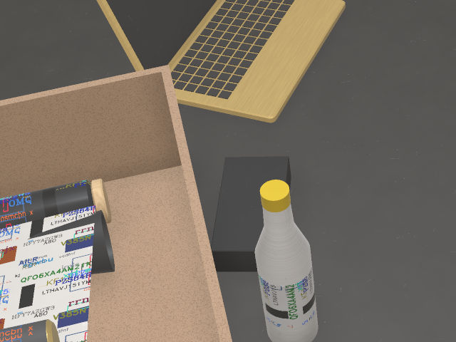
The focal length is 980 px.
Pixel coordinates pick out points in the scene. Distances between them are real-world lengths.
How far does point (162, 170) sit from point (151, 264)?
0.171 metres

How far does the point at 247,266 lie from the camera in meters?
1.216

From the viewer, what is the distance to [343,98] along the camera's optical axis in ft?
4.717

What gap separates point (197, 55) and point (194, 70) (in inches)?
1.53

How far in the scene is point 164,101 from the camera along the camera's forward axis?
4.239 feet

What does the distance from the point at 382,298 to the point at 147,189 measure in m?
0.366

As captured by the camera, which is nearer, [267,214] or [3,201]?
[267,214]

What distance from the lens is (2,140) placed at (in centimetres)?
128.7

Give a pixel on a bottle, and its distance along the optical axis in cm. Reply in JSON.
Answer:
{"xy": [285, 269], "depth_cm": 103.7}

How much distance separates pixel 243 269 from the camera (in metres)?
1.221

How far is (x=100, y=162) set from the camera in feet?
4.409

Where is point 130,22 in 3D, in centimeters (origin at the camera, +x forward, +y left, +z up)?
(144.5, 14.3, 21.8)

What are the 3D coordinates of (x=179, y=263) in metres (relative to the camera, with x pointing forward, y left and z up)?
(1.244, 0.061, -0.117)

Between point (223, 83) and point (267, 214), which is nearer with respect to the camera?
point (267, 214)

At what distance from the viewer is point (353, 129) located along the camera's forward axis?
54.63 inches

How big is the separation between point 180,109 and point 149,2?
16.9 centimetres

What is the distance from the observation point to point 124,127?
51.58 inches

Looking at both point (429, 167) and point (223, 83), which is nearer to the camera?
point (429, 167)
